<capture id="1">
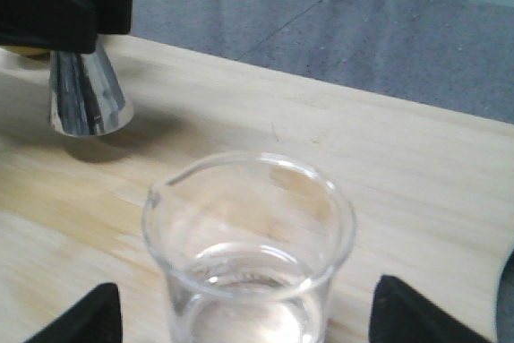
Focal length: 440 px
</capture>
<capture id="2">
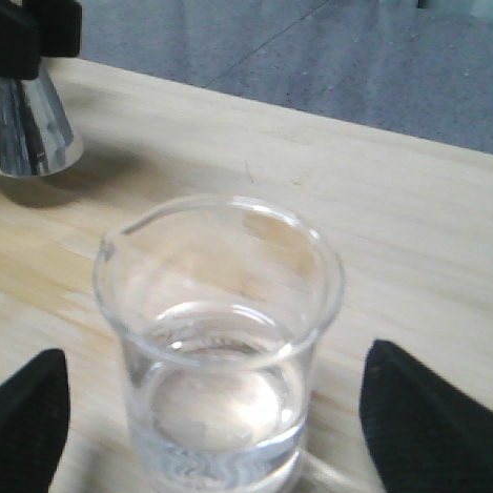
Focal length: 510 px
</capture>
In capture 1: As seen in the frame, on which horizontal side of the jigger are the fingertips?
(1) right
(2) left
(1) right

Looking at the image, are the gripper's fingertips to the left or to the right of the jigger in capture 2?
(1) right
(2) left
(1) right

